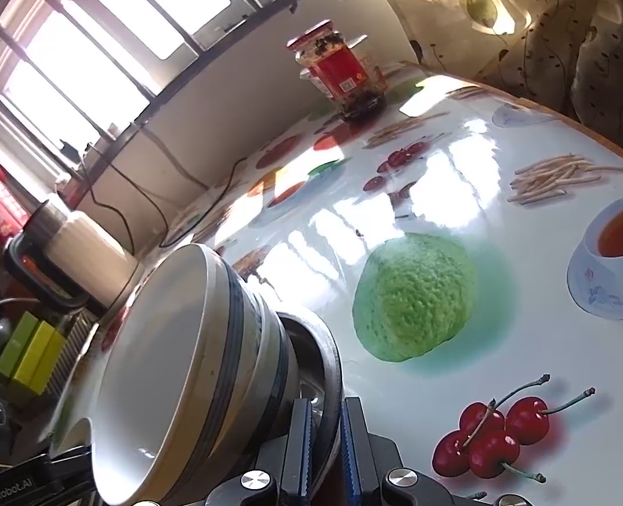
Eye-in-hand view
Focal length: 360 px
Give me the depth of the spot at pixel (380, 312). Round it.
Roughly 0.19 meters from the viewpoint.
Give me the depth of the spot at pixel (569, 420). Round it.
Roughly 0.09 meters from the viewpoint.
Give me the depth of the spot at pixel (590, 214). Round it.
Roughly 0.14 meters from the viewpoint.
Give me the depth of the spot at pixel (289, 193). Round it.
Roughly 0.39 meters from the viewpoint.
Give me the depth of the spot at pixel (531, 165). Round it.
Roughly 0.19 meters from the viewpoint.
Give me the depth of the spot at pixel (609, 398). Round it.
Roughly 0.09 meters from the viewpoint.
